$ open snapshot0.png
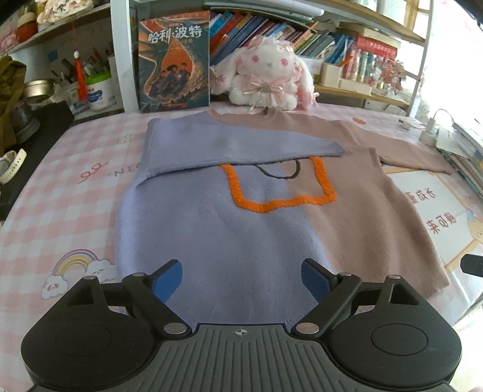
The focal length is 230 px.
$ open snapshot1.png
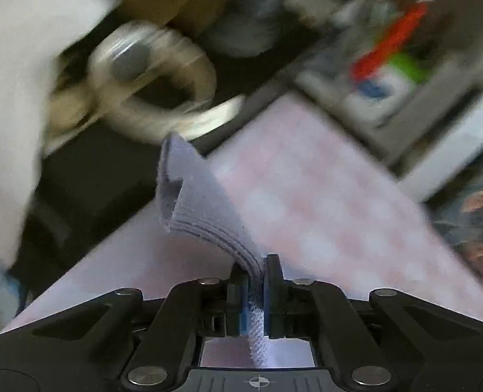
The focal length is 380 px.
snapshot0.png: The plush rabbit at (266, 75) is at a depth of 42.6 centimeters.
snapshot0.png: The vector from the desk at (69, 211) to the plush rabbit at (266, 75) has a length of 44.7 centimeters.
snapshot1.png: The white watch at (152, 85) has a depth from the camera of 22.7 centimeters.
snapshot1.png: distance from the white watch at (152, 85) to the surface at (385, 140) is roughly 32.7 centimeters
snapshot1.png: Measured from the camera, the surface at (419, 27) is 49.7 centimeters away.
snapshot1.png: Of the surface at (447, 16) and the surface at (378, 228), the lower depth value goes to the surface at (378, 228).
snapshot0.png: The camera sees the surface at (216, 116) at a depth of 41.3 centimeters.
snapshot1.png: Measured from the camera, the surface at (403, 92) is 42.3 centimeters away.
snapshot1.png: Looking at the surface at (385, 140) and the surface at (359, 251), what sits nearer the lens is the surface at (359, 251).
